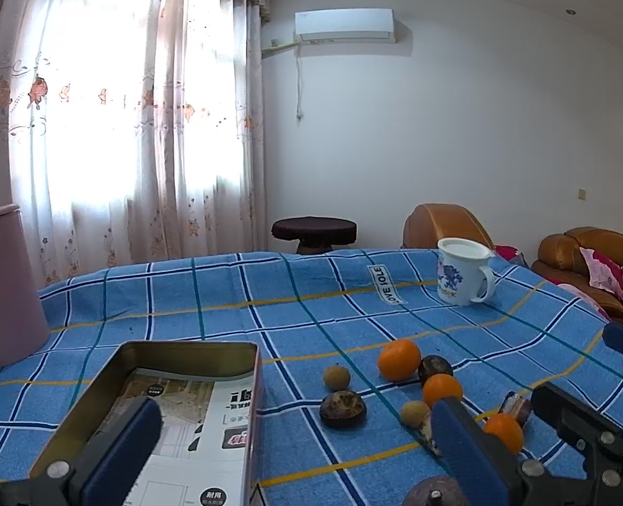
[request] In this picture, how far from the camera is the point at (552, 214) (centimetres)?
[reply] The point at (552, 214) sits about 224.2 centimetres away.
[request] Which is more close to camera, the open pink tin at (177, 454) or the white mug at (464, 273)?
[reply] The open pink tin is in front.
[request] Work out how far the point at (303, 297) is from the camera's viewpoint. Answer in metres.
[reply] About 0.511 metres from the camera.
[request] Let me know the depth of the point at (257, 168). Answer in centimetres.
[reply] 248.9 centimetres from the camera.
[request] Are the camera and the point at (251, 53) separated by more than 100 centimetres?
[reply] Yep
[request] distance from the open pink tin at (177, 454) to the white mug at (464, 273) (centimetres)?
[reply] About 47.8 centimetres apart.
